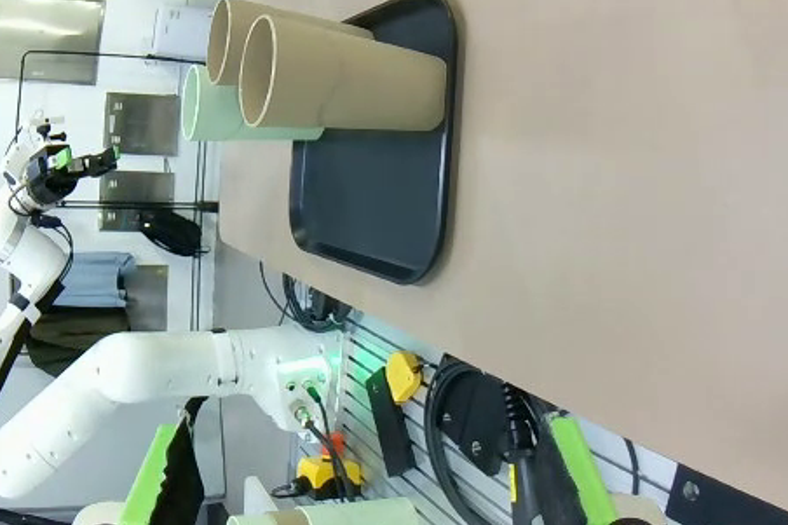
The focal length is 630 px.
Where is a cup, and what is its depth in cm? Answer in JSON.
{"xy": [309, 75], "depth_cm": 44.0}
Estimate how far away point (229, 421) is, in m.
4.349
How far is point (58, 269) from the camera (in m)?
1.053
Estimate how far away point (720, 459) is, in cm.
28.6
